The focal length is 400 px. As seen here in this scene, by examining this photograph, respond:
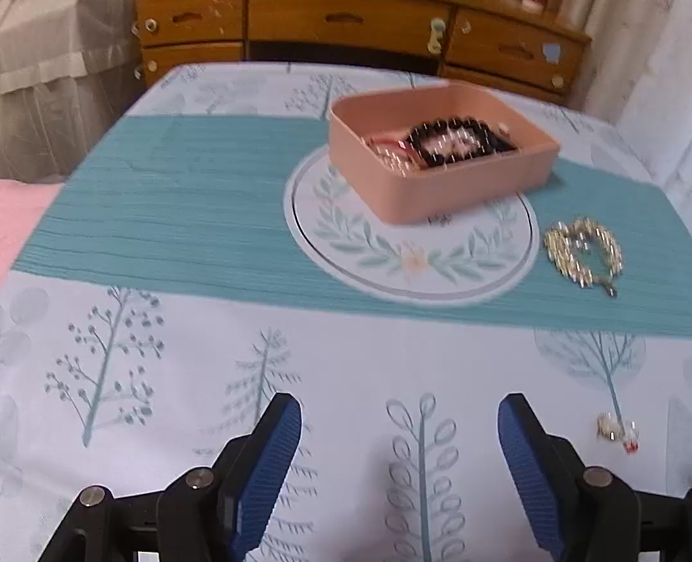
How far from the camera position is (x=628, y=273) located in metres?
0.272

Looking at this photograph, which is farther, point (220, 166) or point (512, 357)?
point (220, 166)

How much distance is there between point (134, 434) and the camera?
178 millimetres

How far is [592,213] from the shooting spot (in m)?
0.318

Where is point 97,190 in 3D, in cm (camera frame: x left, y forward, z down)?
(22.8, 30.0, -8.1)

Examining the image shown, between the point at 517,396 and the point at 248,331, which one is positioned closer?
the point at 517,396

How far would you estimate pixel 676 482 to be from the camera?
158 mm

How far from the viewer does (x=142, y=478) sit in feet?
0.539

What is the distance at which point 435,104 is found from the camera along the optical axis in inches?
14.53

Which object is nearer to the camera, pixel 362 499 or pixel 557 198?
pixel 362 499

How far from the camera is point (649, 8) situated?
1.561 feet

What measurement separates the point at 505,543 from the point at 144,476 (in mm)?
184

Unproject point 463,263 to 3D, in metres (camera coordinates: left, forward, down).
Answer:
(-0.081, 0.264, -0.012)

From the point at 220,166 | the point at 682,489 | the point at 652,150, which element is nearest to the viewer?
the point at 682,489

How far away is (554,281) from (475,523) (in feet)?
0.597

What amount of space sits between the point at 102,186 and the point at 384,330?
28.1cm

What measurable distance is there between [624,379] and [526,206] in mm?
171

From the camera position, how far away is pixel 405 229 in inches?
11.12

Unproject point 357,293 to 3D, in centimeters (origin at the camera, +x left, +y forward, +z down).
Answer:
(-0.7, 24.4, 0.7)

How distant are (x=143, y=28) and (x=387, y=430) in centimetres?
114.3

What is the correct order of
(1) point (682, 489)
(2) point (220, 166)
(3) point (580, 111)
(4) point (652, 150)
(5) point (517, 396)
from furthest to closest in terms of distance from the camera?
(3) point (580, 111) > (4) point (652, 150) > (2) point (220, 166) > (1) point (682, 489) > (5) point (517, 396)

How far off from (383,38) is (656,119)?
62.8cm

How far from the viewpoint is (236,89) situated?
42.3 centimetres
